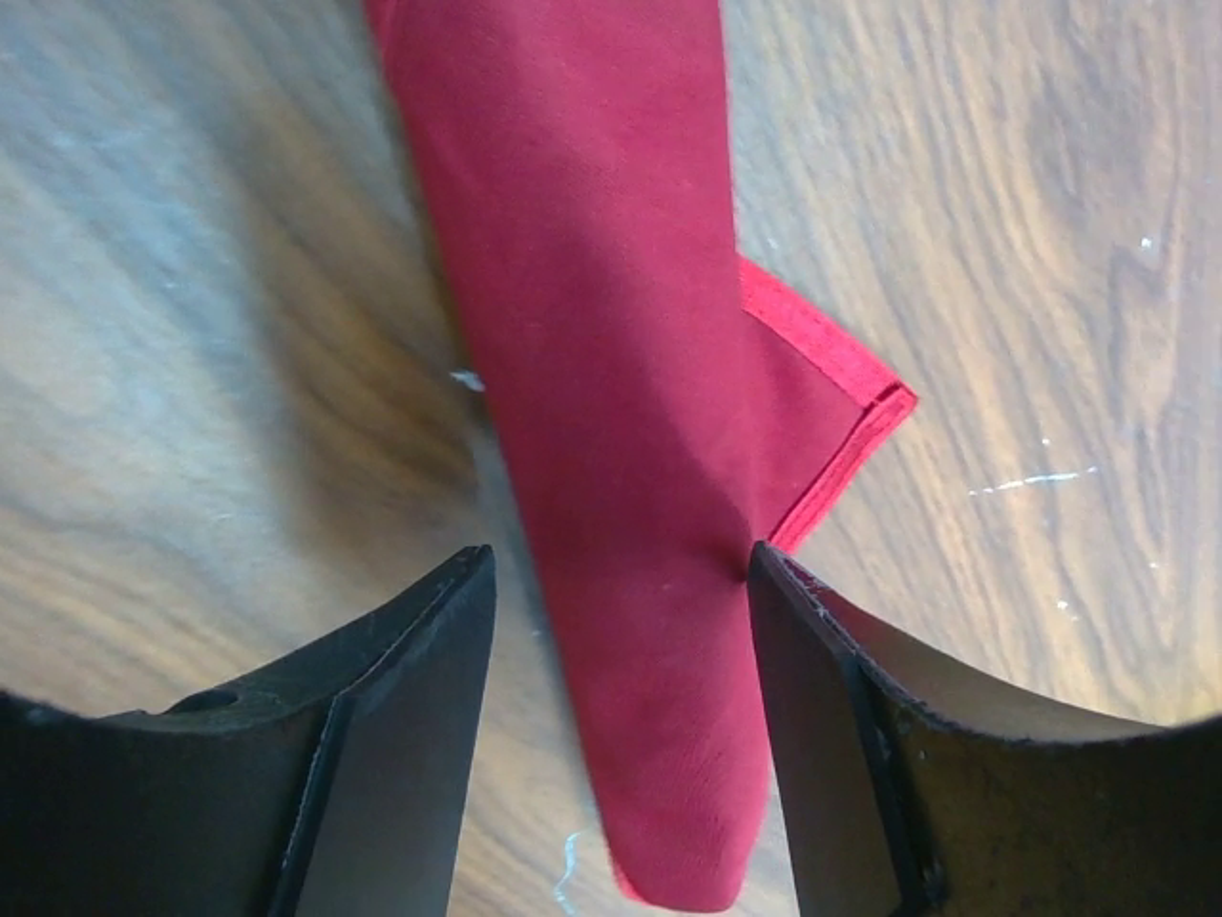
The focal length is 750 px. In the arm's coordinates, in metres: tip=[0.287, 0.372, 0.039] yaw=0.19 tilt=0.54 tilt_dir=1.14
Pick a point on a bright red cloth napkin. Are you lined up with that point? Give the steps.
Bright red cloth napkin: pixel (684, 415)
Spot straight below the gripper: (610, 546)
Error right in the image ≈ 0.015 m
Error up in the image ≈ 0.028 m
Image right, in the arm's axes = (cos(yaw), sin(yaw)) = (cos(0.19), sin(0.19)) = (0.982, 0.189)
Image up, in the arm's axes = (-sin(yaw), cos(yaw)) = (-0.189, 0.982)
Move = error right × image right + error up × image up = 0.015 × (0.982, 0.189) + 0.028 × (-0.189, 0.982) = (0.009, 0.030) m
New position = tip + move = (0.287, 0.372) + (0.009, 0.030) = (0.296, 0.402) m
Distance to move = √(0.009² + 0.030²) = 0.031 m
Lined up (within 0.02 m)? 0.031 ≥ 0.02, so no
